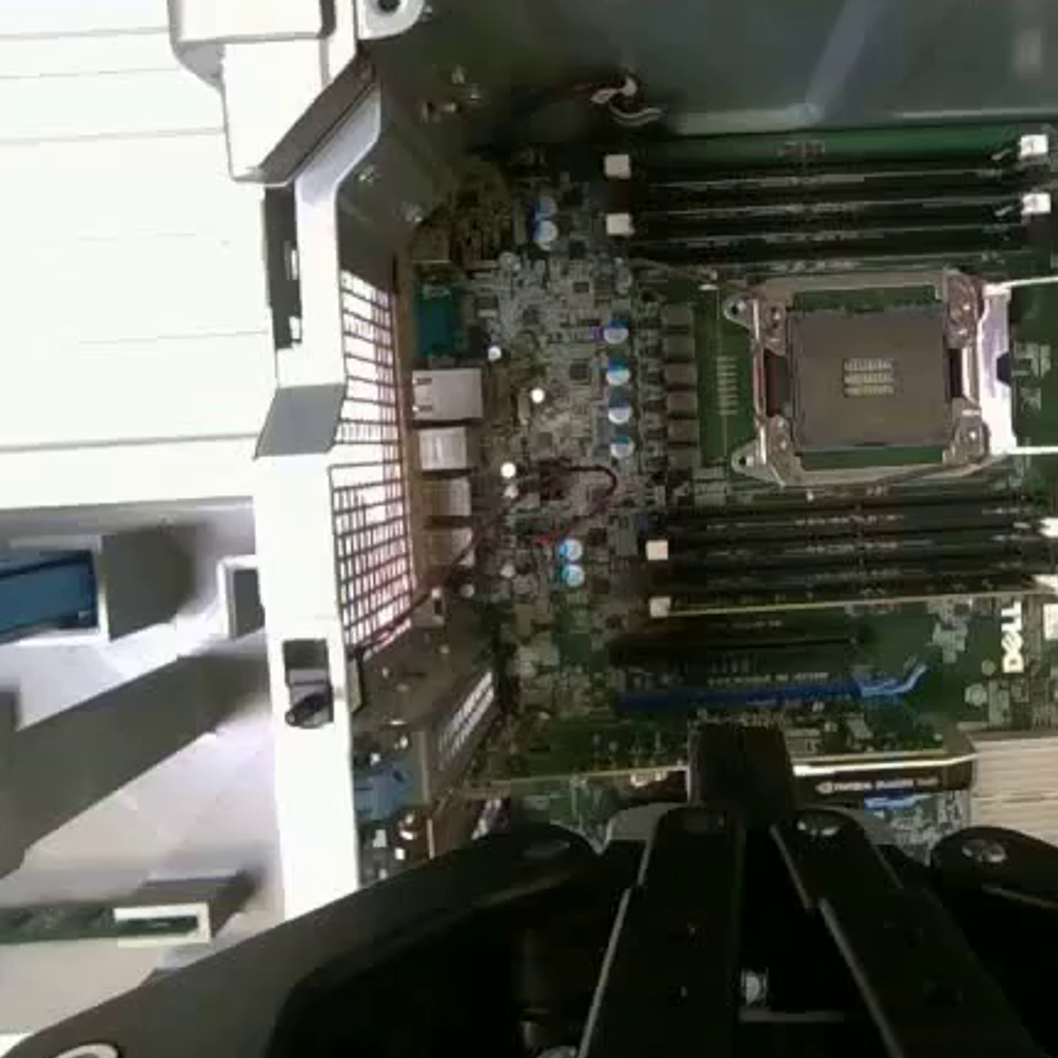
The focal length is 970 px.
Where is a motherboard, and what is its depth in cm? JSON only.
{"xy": [833, 438], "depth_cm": 35.5}
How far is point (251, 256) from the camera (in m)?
0.372
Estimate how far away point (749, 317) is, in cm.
35.3
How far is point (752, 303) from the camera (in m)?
0.352
